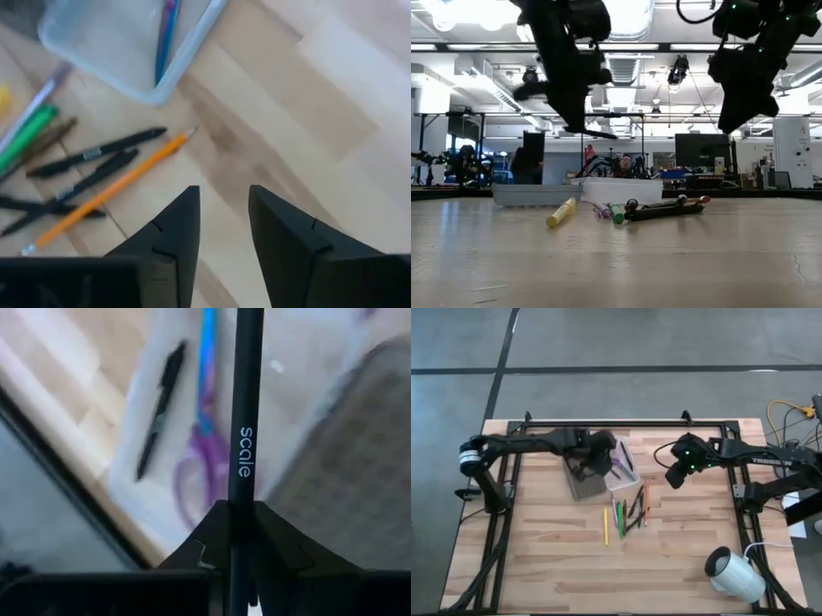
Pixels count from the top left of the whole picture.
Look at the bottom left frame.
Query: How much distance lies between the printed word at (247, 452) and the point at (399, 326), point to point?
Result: around 15.3 cm
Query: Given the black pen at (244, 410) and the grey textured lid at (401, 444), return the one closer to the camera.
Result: the black pen
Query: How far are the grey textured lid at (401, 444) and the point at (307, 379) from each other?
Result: around 7.8 cm
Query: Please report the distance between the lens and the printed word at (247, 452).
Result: around 9.2 cm
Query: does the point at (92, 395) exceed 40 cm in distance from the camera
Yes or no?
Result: no
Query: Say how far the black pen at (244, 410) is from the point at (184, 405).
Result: around 16.1 cm
